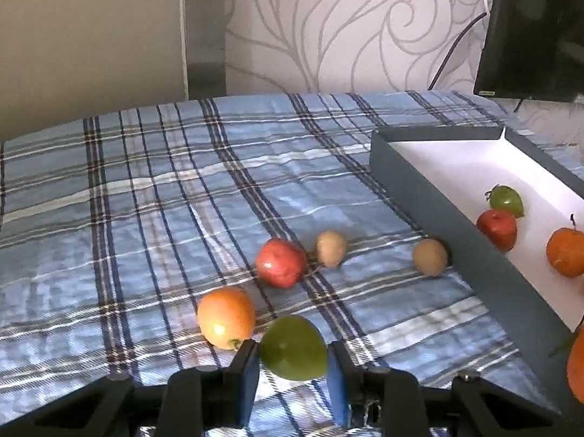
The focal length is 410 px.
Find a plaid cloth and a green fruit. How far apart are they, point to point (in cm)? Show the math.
Plaid cloth: pixel (61, 257), depth ≈ 26.4 cm
Green fruit: pixel (293, 350), depth ≈ 14.7 cm
Offset in the image plane ≈ 17.4 cm
Depth offset = 26.4 − 14.7 = 11.7 cm
Total distance = √(offset in the image plane² + depth offset²) = √(17.4² + 11.7²) = 21.0 cm
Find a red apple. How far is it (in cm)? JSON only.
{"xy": [498, 226], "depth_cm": 26.2}
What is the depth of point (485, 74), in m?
0.622
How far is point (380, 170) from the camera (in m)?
0.350
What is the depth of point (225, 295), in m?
0.214
